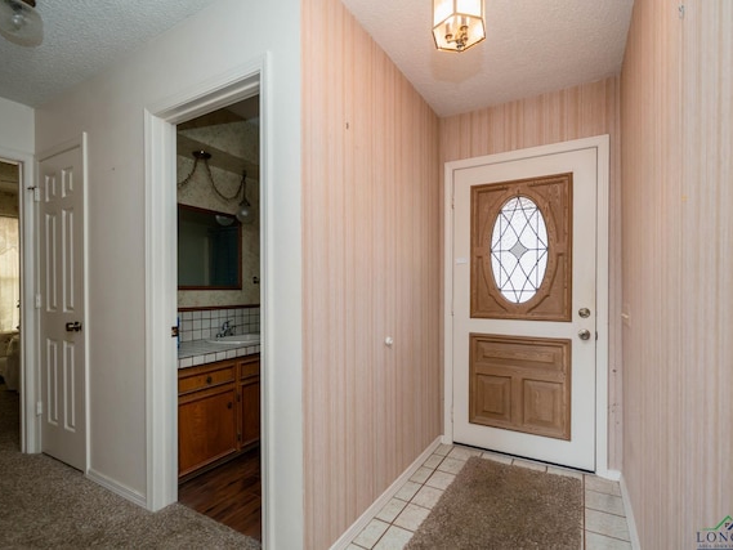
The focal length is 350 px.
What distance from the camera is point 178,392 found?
2.21 meters

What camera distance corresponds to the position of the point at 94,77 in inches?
94.4

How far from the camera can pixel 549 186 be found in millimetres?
2569

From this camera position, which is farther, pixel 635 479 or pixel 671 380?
pixel 635 479

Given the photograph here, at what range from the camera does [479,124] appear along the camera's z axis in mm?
2819

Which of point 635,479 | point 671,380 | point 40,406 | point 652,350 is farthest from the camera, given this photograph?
point 40,406

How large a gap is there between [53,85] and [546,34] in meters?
3.27

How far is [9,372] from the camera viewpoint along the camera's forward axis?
4.55 m

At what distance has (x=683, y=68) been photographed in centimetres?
99

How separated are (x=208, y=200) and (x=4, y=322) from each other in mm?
4726

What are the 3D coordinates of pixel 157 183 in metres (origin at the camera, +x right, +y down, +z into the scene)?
(-1.21, -0.53, 2.05)

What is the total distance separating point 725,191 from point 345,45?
171cm

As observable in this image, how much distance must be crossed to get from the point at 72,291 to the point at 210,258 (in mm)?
973

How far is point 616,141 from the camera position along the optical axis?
2.36 metres

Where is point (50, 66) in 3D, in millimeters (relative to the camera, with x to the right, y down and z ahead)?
(-2020, -1336, 2274)

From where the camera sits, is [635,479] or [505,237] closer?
[635,479]

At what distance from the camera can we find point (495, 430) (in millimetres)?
2733

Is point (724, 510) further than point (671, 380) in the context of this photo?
No

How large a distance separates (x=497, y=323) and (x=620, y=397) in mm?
904

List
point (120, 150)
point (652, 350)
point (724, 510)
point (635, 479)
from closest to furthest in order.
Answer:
point (724, 510) < point (652, 350) < point (635, 479) < point (120, 150)

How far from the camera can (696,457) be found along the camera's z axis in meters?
0.87

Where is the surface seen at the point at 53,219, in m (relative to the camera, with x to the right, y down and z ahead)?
(-2.33, -0.41, 2.65)

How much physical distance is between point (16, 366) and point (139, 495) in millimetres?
3925
